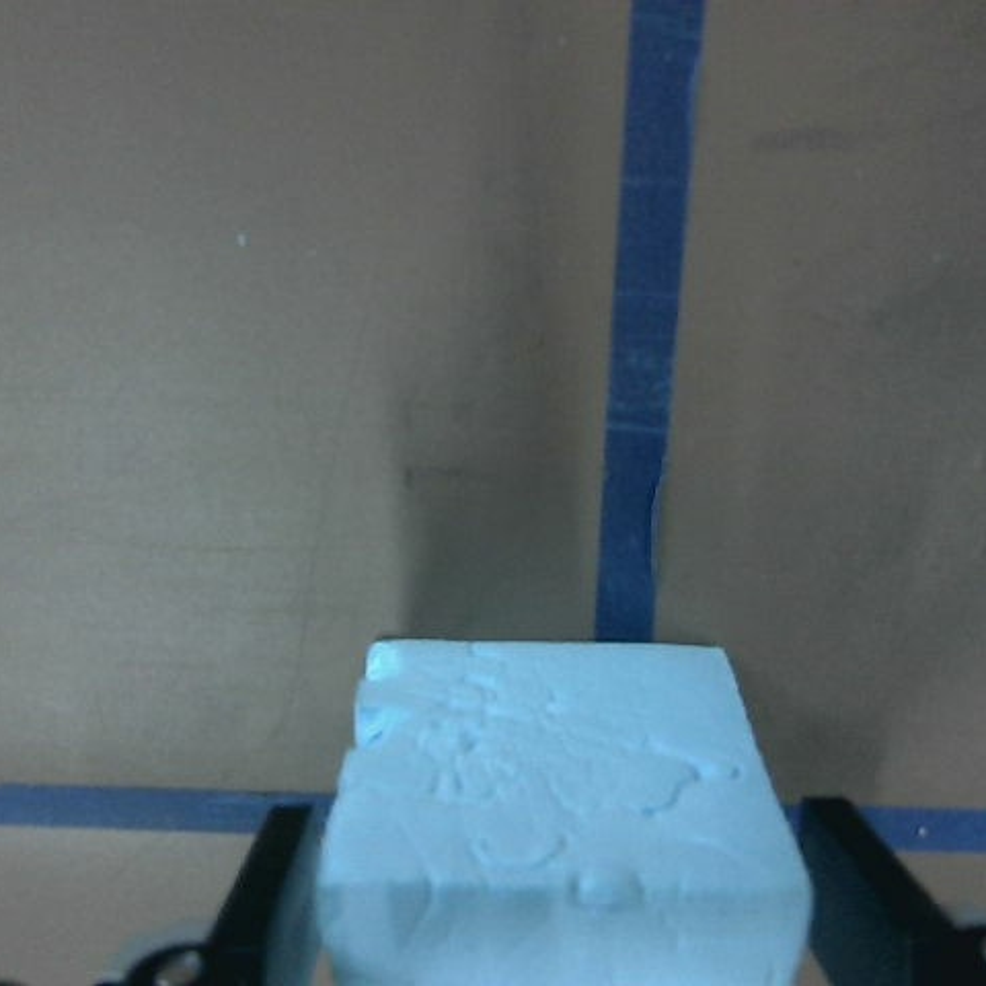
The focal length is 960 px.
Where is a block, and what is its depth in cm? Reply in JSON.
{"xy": [555, 816], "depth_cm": 12.1}
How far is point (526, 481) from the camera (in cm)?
15.6
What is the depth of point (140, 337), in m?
0.150
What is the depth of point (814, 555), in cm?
15.8
